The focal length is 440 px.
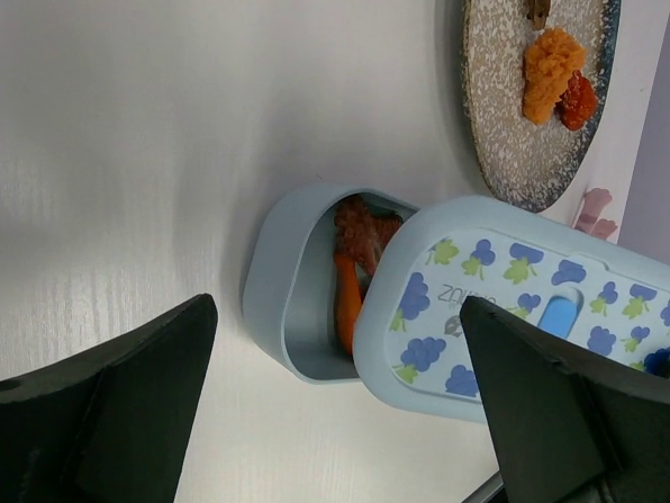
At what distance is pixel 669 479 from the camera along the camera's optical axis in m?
0.059

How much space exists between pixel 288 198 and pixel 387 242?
0.233 ft

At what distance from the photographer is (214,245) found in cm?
21.1

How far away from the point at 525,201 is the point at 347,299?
0.213 metres

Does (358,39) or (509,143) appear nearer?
(358,39)

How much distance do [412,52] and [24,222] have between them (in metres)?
0.224

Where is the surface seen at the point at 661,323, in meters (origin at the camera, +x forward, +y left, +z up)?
(0.219, -0.168, -0.037)

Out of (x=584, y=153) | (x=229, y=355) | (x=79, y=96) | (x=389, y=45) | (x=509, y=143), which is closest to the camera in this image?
(x=79, y=96)

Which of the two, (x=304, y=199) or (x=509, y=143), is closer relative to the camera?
(x=304, y=199)

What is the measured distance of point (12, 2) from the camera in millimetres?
144

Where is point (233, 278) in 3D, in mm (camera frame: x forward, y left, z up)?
(222, 51, -14)

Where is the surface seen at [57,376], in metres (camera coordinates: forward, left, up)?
(0.080, 0.050, -0.022)

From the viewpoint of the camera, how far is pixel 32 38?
0.488ft

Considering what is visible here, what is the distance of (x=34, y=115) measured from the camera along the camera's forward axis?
154 millimetres

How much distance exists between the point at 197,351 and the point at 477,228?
0.374 ft

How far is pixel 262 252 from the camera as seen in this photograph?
0.217 meters

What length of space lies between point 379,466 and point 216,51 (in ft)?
1.041

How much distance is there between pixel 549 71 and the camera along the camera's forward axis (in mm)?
328

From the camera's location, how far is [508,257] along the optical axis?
0.598 ft

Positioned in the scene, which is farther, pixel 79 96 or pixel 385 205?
pixel 385 205

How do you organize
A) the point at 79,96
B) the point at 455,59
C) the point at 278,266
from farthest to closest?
the point at 455,59 → the point at 278,266 → the point at 79,96

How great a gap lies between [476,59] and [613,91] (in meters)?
0.312

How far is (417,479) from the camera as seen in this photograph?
1.304ft
